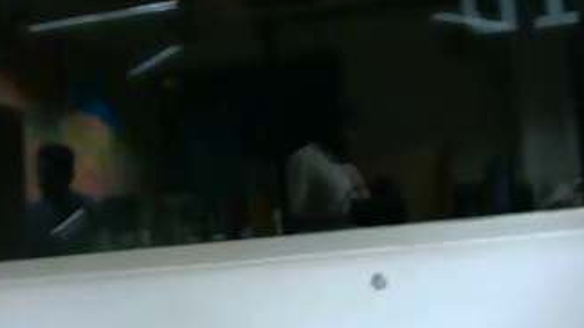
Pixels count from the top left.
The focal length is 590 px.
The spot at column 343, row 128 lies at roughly 730 mm from the camera.
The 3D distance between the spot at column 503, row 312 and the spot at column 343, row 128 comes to 287 mm.
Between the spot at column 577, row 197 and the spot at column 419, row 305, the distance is 224 mm.
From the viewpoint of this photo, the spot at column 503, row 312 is 664 mm away.
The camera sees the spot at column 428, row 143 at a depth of 711 mm.
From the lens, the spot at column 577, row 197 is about 679 mm away.
